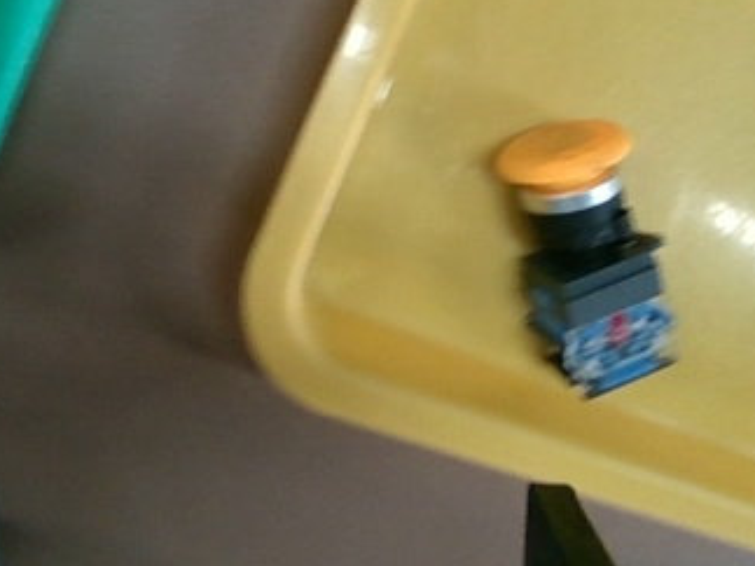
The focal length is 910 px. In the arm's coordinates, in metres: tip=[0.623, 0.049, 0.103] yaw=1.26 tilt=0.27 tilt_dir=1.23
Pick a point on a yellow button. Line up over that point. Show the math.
Yellow button: pixel (559, 160)
Going straight down, the gripper lands at: (191, 336)
Offset right in the image ≈ 0.101 m
Offset up in the image ≈ 0.051 m
Image right, in the arm's axes = (cos(yaw), sin(yaw)) = (cos(1.26), sin(1.26)) = (0.306, 0.952)
Image up, in the arm's axes = (-sin(yaw), cos(yaw)) = (-0.952, 0.306)
Move = offset right * image right + offset up * image up = 0.101 * (0.306, 0.952) + 0.051 * (-0.952, 0.306) = (-0.018, 0.112) m
Goal = tip + move = (0.623, 0.049) + (-0.018, 0.112) = (0.605, 0.161) m
Distance to move = sqrt((-0.018)^2 + 0.112^2) = 0.113 m
Lined up already (within 0.02 m)? 0.113 >= 0.02, so no
